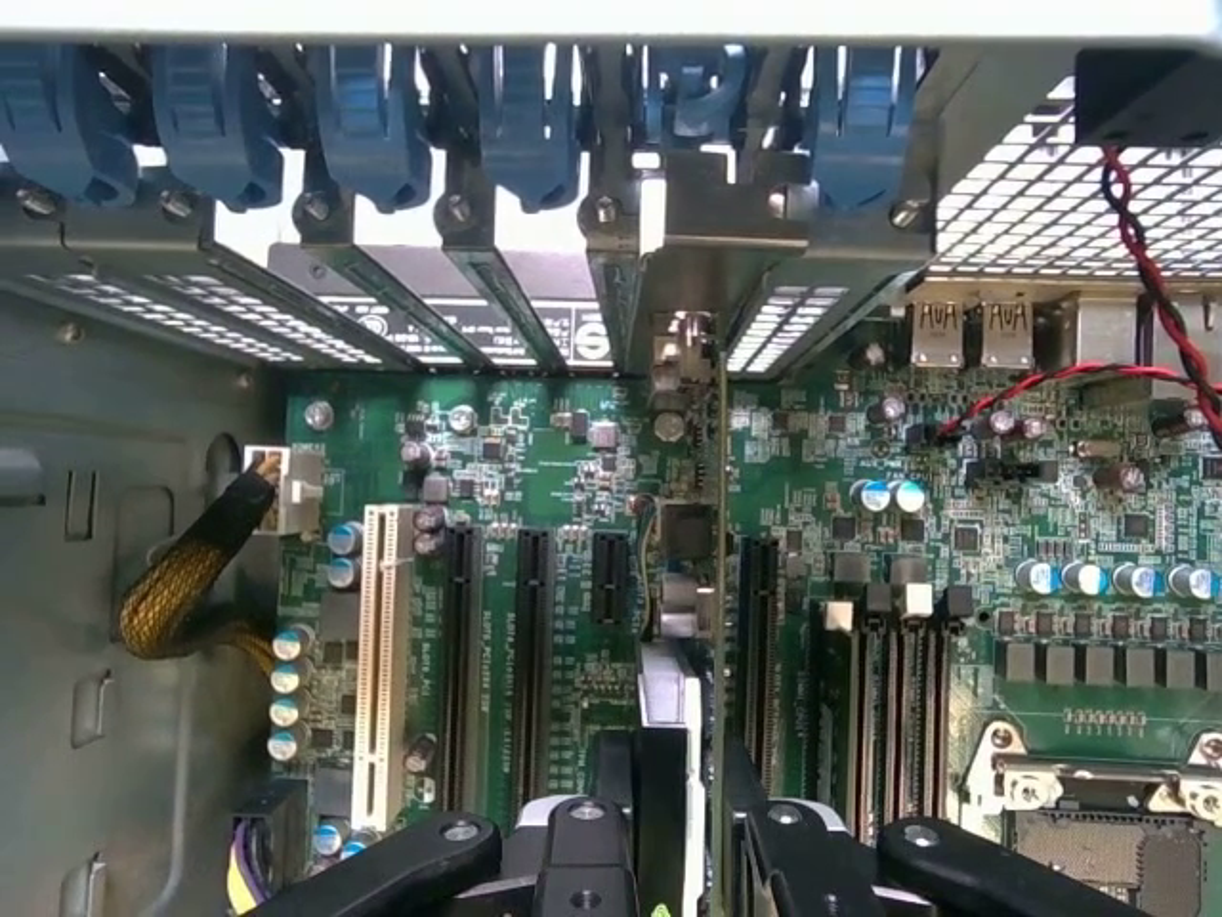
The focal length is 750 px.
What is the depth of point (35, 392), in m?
0.138
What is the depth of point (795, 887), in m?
0.088
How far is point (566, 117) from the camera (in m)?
0.092
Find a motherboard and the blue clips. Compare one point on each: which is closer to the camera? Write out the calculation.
Motherboard: pixel (1070, 633), depth ≈ 20.5 cm
Blue clips: pixel (524, 115), depth ≈ 9.0 cm
Depths: 9.0 < 20.5
Closer to the camera: blue clips
